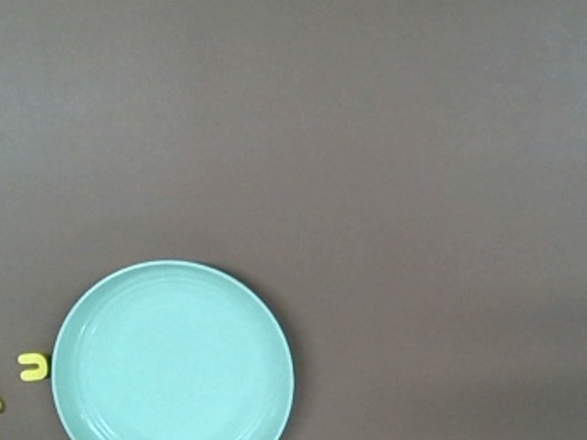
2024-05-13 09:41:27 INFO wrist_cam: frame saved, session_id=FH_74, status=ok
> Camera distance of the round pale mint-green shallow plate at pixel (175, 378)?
55.7 cm
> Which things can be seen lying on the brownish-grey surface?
A round plate, a small U-shaped piece, and a bit of something at the left edge
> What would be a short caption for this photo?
A plate and a small U-shaped piece on a plain surface
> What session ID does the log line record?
FH_74
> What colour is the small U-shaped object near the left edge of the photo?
Yellow
